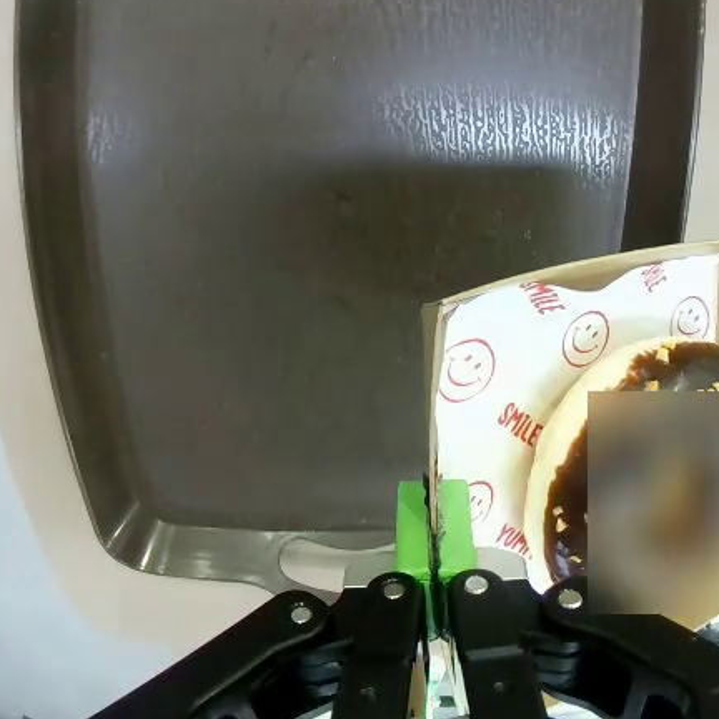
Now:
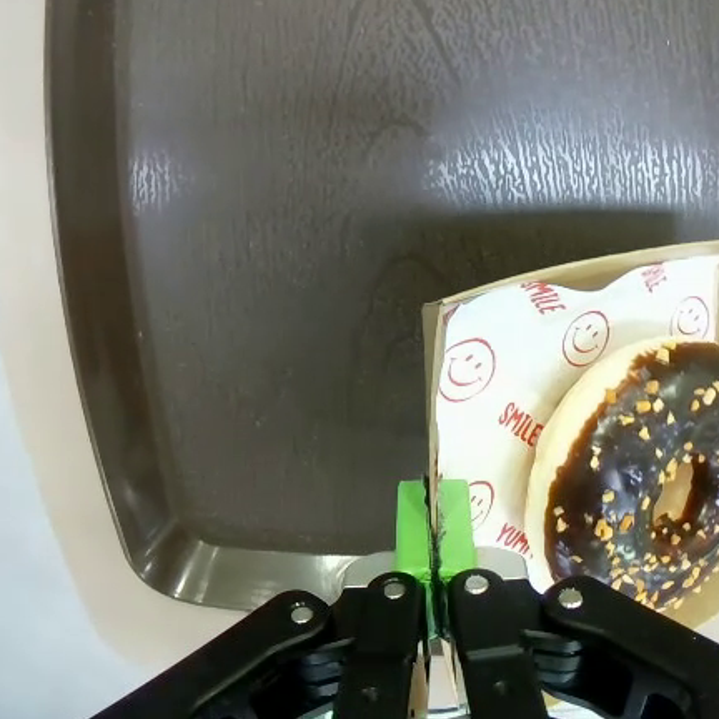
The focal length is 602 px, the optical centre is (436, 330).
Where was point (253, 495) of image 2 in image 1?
[205, 482]
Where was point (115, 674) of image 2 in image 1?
[84, 637]
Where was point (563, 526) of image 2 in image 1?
moved
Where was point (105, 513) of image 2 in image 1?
[77, 498]
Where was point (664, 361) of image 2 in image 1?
moved
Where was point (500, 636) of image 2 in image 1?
on the gripper
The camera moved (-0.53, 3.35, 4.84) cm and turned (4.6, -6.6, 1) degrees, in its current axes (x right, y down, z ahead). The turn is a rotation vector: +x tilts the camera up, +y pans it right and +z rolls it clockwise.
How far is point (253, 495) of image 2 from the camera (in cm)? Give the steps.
In image 1: (205, 482)
Lens distortion: too large to triangulate
Depth ≈ 25.6 cm
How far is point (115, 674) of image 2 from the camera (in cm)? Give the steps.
In image 1: (84, 637)
Lens distortion: too large to triangulate
Depth ≈ 30.4 cm
